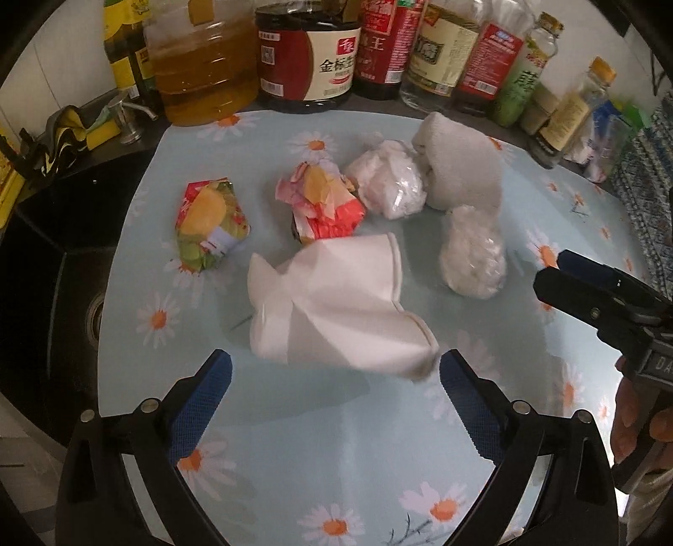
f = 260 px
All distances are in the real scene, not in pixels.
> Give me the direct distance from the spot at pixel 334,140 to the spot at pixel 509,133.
11 in
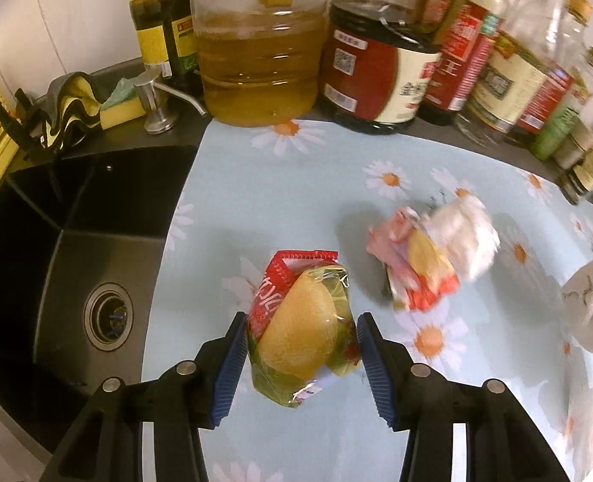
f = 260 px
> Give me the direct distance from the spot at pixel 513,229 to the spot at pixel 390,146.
6 in
